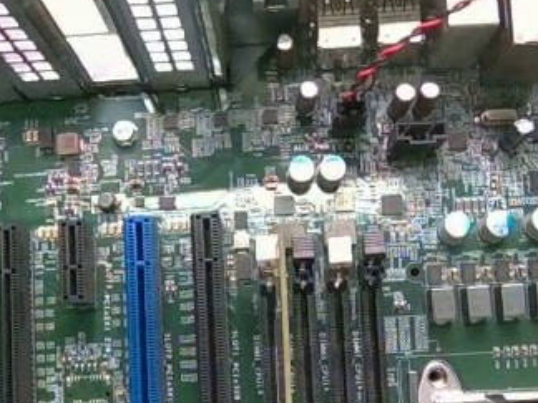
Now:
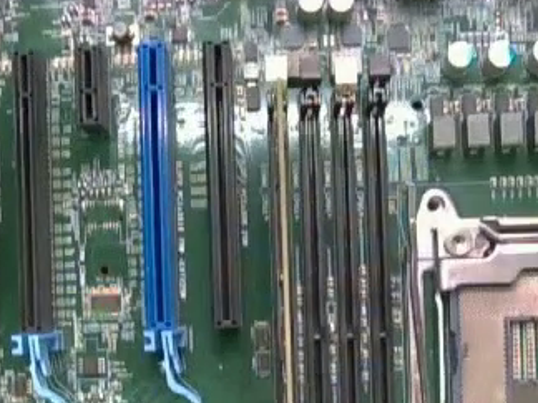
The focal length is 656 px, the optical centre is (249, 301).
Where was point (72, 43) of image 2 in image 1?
[56, 212]
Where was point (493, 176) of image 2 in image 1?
[496, 346]
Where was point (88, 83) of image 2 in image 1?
[73, 259]
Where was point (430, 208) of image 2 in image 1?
[432, 380]
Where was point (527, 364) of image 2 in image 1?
out of view
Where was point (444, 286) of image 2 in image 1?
out of view
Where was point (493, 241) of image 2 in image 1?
out of view
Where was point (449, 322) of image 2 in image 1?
out of view
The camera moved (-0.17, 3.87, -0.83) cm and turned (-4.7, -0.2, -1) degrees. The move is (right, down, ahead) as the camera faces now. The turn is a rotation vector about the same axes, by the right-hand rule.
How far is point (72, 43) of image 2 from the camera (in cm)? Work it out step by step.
Match in image 1: (56, 212)
Lens distortion: small
Without the rotation = (56, 212) rotated by (4.7, 0.2, 1) degrees = (58, 153)
Shift in y = 153 - 43 = 110 px
Pixels from centre = 153 - 301 = -148 px
Depth = (focal length × move down - pixels from centre × move ahead) / shift = (656 × 3.87 - (-148) × (-0.83)) / 110 = (2538.72 - 122.84) / 110 = 2415.88 / 110 = 22.0 cm
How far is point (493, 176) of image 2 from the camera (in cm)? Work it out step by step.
Match in image 1: (496, 346)
Lens distortion: small
Without the rotation = (496, 346) rotated by (4.7, 0.2, 1) degrees = (498, 296)
Shift in y = 296 - 176 = 120 px
Pixels from centre = 296 - 301 = -5 px
Depth = (focal length × move down - pixels from centre × move ahead) / shift = (656 × 3.87 - (-5) × (-0.83)) / 120 = (2538.72 - 4.15) / 120 = 2534.57 / 120 = 21.1 cm
